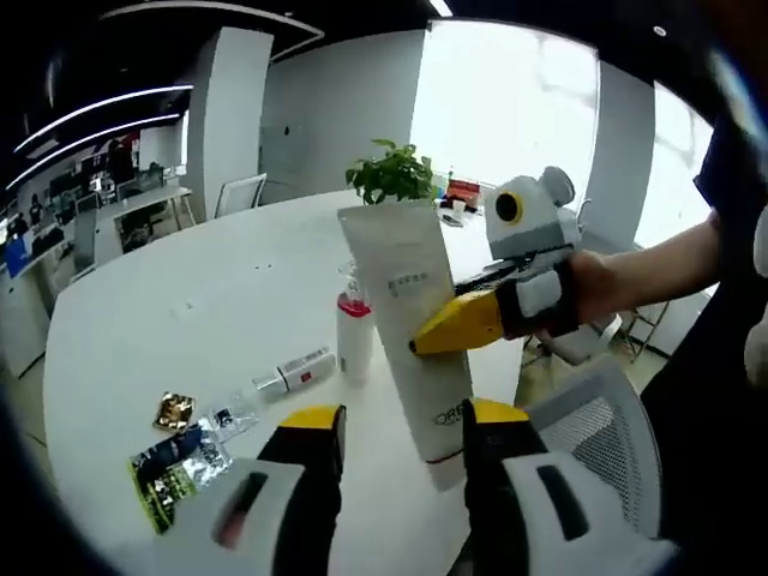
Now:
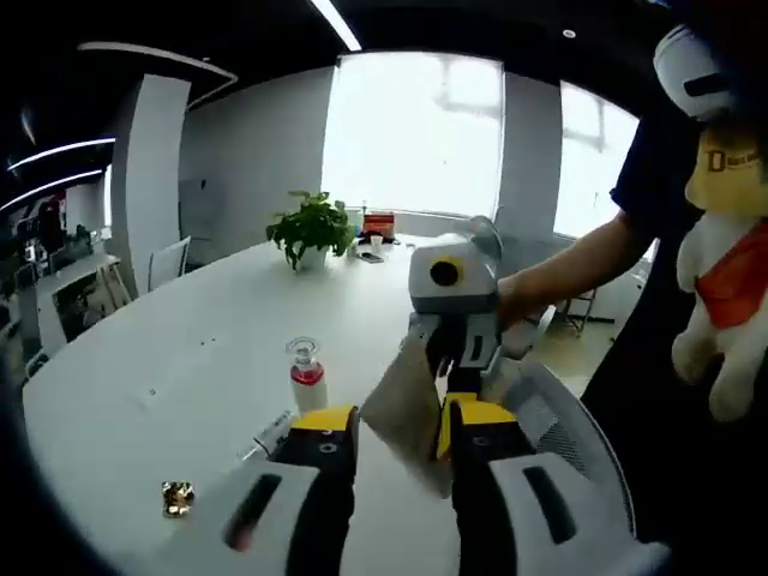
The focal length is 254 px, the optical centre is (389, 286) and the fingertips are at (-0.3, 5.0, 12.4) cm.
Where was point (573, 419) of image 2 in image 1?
[628, 420]
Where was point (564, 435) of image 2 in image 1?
[616, 435]
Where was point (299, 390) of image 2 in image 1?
[343, 321]
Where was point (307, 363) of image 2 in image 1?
[358, 292]
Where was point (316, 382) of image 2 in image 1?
[364, 314]
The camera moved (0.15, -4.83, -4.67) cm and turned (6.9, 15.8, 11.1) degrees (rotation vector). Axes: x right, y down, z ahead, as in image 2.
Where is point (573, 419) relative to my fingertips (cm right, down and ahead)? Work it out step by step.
Match in image 1: (628, 420)
Lens distortion: too large to triangulate
Estimated depth ≈ 21.1 cm
Right of the camera ≈ 21.9 cm
Down from the camera ≈ 15.8 cm
Offset = (right, down, depth) − fingertips = (21.9, 15.8, 21.1) − (-0.3, 5.0, 12.4) = (22.2, 10.8, 8.7) cm
If I closed now, would that point be between the fingertips? no
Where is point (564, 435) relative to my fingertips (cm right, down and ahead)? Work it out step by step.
Match in image 1: (616, 435)
Lens distortion: too large to triangulate
Estimated depth ≈ 21.1 cm
Right of the camera ≈ 21.2 cm
Down from the camera ≈ 17.9 cm
Offset = (right, down, depth) − fingertips = (21.2, 17.9, 21.1) − (-0.3, 5.0, 12.4) = (21.5, 12.9, 8.7) cm
If I closed now, would that point be between the fingertips? no
